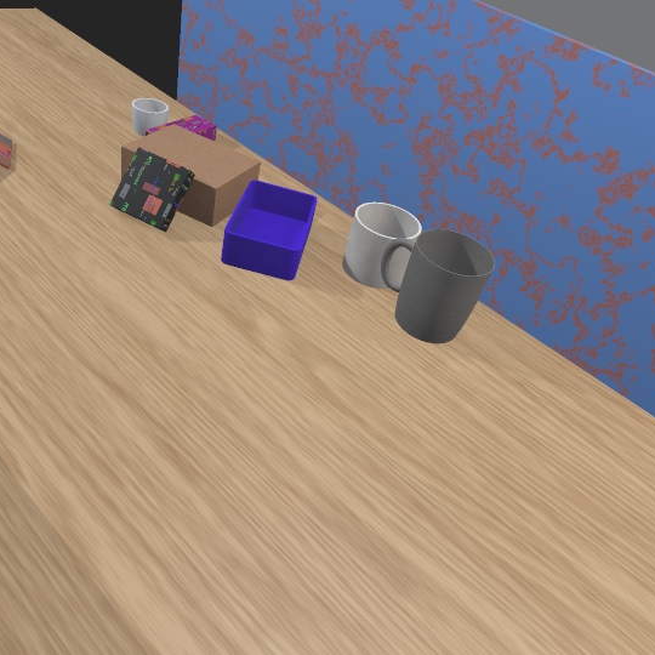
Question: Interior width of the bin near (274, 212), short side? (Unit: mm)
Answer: 81 millimetres

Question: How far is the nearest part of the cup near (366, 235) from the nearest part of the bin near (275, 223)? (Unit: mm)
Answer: 49 millimetres

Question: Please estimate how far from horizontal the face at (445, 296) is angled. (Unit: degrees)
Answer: 89 degrees

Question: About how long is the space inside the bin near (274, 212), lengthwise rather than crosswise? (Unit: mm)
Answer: 130 millimetres

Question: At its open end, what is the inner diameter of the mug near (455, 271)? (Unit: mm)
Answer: 84 millimetres

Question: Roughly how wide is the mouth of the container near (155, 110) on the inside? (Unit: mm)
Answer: 45 millimetres

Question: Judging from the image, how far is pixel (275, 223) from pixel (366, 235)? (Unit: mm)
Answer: 148 millimetres

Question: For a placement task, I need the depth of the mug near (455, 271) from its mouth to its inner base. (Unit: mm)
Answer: 92 millimetres

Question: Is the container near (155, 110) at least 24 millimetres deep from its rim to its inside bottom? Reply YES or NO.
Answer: YES

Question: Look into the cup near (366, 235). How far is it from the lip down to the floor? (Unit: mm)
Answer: 69 millimetres

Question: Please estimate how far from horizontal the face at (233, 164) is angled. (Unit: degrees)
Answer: 0 degrees

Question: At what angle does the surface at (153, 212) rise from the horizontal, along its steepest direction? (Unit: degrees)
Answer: 48 degrees

